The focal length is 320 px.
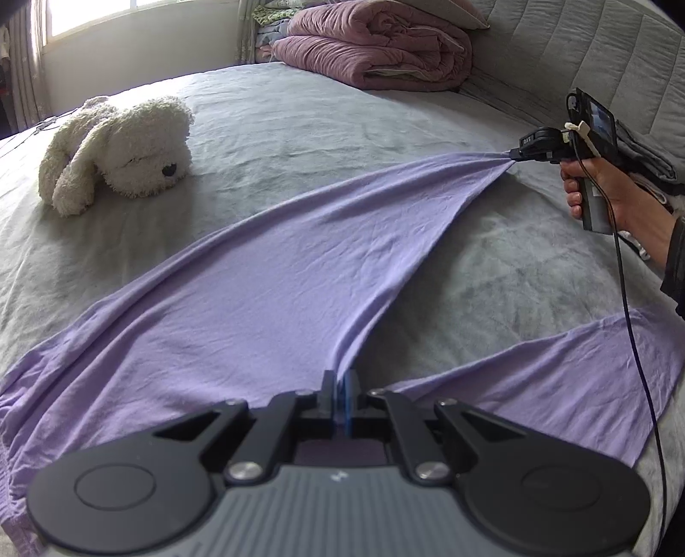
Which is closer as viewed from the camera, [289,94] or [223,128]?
[223,128]

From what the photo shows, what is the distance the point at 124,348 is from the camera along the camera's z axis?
182mm

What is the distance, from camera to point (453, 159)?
0.417m

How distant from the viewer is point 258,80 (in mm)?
791

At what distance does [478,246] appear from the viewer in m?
0.301

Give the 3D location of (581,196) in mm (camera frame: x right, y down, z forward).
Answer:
(295, -129, 290)

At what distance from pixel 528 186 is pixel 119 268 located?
575 mm

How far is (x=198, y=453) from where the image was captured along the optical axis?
0.208 ft

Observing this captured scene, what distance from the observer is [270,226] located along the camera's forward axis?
28.4 cm

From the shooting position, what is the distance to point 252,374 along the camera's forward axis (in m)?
0.185

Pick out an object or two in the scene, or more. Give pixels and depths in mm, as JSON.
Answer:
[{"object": "bed", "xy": [299, 124], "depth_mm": 497}]

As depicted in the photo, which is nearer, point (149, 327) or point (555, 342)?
point (149, 327)

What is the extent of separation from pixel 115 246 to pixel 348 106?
0.564m

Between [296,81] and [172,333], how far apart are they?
0.899 m

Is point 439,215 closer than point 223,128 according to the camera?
Yes

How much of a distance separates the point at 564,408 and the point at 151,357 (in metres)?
0.290

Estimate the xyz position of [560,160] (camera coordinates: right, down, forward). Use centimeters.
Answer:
(28.1, -18.0, 30.4)

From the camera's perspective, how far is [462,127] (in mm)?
593
